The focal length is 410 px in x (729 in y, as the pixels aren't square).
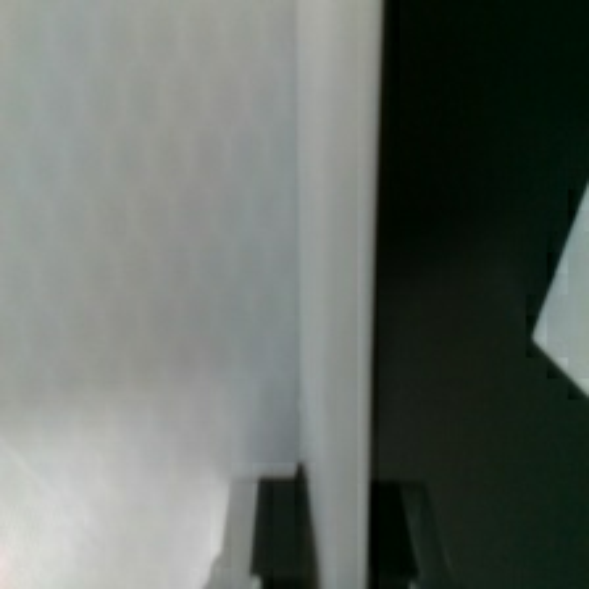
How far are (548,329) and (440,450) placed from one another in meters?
0.029

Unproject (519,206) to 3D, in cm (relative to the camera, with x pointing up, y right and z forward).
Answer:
(1.0, 4.8, 9.1)

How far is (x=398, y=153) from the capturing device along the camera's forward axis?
0.085 meters

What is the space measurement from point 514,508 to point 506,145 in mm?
52

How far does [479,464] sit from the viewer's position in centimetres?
10.2

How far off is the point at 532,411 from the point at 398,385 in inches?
1.37

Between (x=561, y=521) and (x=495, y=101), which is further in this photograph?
(x=561, y=521)

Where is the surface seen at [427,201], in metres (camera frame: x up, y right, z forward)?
(0.011, 0.027, 0.088)

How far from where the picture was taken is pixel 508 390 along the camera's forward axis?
0.099 m

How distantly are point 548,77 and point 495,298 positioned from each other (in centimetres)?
2.8

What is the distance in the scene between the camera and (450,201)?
0.290 ft

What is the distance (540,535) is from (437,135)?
0.223ft

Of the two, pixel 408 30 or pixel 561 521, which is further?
pixel 561 521

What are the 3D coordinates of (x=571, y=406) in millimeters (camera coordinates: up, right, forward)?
(-16, 67, 103)

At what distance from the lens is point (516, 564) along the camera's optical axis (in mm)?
109

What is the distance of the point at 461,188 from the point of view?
0.289ft

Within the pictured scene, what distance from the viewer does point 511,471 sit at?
0.103 m

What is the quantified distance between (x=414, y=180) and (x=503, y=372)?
0.035 meters

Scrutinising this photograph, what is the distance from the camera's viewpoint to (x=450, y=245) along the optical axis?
9.0 centimetres

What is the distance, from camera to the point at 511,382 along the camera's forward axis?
99mm
